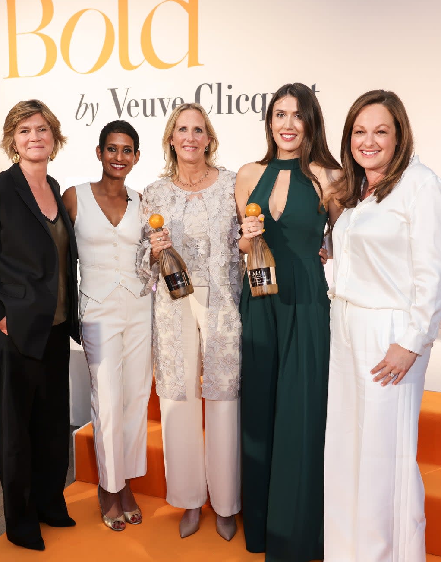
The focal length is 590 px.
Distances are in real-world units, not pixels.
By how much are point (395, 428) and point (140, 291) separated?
1.17 m

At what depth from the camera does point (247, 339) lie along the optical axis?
94.4 inches

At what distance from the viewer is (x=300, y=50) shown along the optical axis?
12.2 feet

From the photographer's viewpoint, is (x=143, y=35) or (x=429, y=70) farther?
(x=143, y=35)

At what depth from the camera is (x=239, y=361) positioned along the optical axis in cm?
245

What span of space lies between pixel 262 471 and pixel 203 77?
268cm

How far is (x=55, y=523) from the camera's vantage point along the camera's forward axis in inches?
107

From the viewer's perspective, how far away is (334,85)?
367 cm

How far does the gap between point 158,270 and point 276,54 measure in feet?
6.64

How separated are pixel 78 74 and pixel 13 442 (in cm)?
293

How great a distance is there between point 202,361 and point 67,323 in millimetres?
605

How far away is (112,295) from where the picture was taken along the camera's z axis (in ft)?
8.20

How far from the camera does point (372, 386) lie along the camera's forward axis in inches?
80.0

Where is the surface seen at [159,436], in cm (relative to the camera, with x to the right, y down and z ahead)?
(-32, 81, 306)

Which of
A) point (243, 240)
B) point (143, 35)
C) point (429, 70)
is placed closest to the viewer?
point (243, 240)

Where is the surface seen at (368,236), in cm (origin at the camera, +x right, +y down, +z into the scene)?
(50, -15, 198)

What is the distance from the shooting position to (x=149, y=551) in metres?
2.54

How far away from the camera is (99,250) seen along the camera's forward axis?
2485mm

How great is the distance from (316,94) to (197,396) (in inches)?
85.1

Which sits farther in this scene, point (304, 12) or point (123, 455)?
point (304, 12)

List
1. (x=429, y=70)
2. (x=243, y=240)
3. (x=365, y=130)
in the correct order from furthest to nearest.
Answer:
1. (x=429, y=70)
2. (x=243, y=240)
3. (x=365, y=130)

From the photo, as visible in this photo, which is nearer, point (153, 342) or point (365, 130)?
point (365, 130)

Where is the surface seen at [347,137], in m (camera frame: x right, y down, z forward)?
(0.45, -0.51, 2.09)
